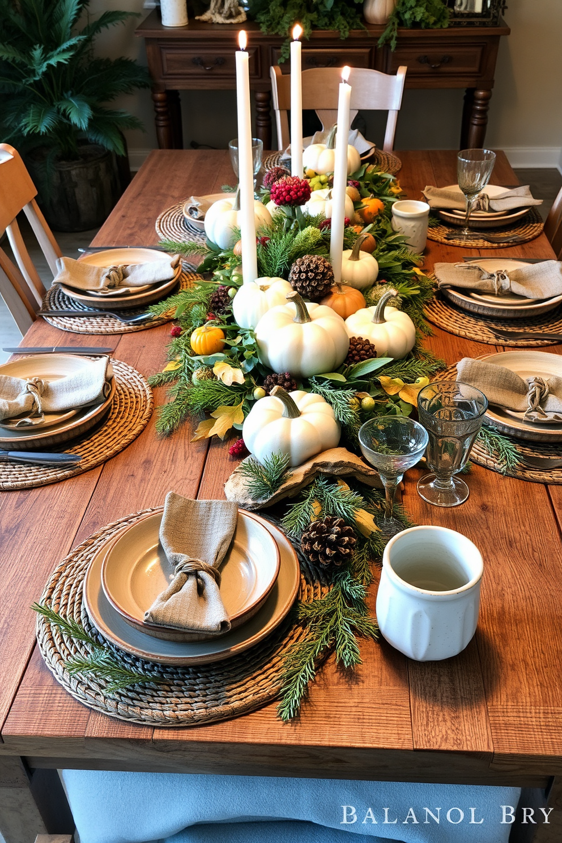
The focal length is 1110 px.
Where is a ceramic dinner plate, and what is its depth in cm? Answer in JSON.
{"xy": [203, 647], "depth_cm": 128.9}
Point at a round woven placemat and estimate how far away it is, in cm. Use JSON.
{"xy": [181, 684], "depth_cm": 127.7}
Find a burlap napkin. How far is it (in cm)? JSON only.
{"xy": [195, 564], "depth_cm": 134.2}
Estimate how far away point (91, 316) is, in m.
2.024
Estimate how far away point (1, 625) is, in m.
1.351
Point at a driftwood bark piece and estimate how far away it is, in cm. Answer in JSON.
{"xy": [303, 478], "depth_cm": 148.7}
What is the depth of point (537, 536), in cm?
147.1
